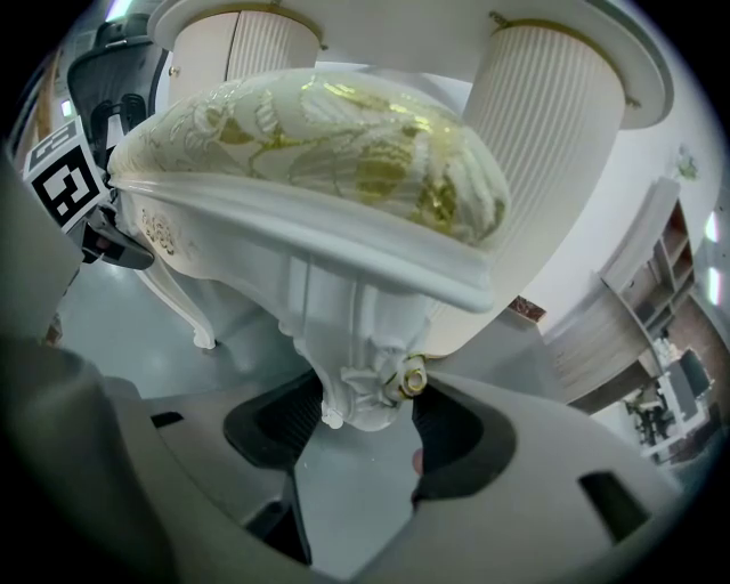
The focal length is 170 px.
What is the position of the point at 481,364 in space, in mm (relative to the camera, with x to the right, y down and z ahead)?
(323, 210, 408)

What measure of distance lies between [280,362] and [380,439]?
264 millimetres

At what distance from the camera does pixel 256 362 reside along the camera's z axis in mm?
325

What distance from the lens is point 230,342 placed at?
334 mm

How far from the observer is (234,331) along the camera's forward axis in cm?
35.3

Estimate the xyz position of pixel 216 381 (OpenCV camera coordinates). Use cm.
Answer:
(-31.8, 19.5, 27.0)

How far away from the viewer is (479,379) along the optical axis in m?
0.376

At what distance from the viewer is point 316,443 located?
0.256 m

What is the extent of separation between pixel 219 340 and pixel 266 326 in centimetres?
12.1

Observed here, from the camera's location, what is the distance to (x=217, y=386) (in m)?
0.265

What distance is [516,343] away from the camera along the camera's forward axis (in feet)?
1.614

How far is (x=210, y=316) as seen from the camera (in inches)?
13.97

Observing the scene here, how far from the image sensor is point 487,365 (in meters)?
0.410

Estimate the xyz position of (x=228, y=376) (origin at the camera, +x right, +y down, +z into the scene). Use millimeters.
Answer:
(-294, 187, 287)
